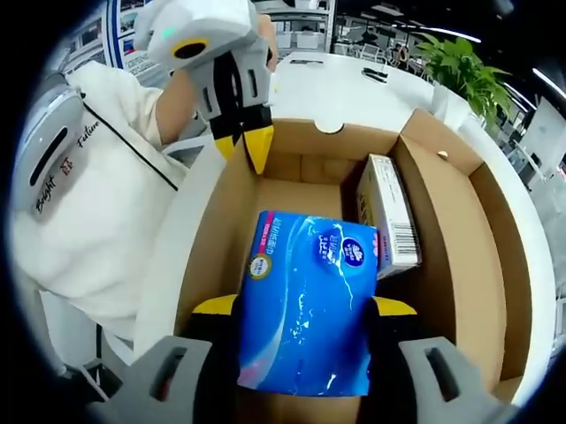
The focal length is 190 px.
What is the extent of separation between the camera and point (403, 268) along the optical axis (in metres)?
0.120

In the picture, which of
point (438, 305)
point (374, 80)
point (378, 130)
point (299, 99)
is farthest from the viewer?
point (374, 80)

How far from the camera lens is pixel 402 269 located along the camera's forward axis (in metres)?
0.122

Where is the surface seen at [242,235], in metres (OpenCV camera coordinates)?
(-0.054, 0.020, 0.178)

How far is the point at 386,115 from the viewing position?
0.389 metres

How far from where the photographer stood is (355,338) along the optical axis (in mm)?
91

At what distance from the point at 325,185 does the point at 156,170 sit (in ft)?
0.845

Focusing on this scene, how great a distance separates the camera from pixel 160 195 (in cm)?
22.0

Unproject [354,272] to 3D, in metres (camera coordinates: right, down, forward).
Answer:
(0.037, 0.038, 0.117)

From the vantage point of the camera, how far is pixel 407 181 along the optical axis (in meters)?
0.150

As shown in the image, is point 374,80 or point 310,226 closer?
point 310,226

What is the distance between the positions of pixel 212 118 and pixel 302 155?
0.341 feet

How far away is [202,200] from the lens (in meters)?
0.223

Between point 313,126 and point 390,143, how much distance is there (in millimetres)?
85

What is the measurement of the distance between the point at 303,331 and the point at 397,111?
1.841 ft

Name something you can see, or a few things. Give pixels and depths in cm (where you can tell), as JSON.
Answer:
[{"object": "blue tissue pack", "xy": [307, 314], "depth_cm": 9.9}, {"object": "white jacket", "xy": [80, 194]}, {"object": "white table", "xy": [345, 93], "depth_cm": 45.5}, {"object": "plant", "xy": [460, 75]}, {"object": "box", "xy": [460, 220]}, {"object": "white carton", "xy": [387, 216], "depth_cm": 13.5}]

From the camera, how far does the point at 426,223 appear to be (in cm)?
11.6
